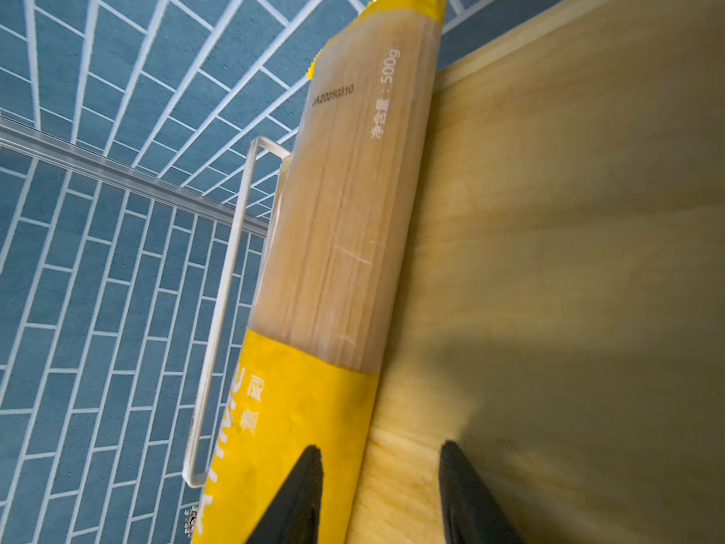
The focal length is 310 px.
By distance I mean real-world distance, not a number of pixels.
the spot at pixel (518, 456)–the spot at pixel (295, 478) distance: 6.1 centimetres.
far object the spot at pixel (518, 456) vs the spot at pixel (451, 169): The spot at pixel (451, 169).
the spot at pixel (302, 333) vs the spot at pixel (295, 478) farther: The spot at pixel (302, 333).
the spot at pixel (687, 457) ↔ the spot at pixel (302, 333) distance: 11.6 centimetres.
the spot at pixel (292, 296) camera range: 13.5 centimetres.
the spot at pixel (687, 457) depth value: 6.1 centimetres.
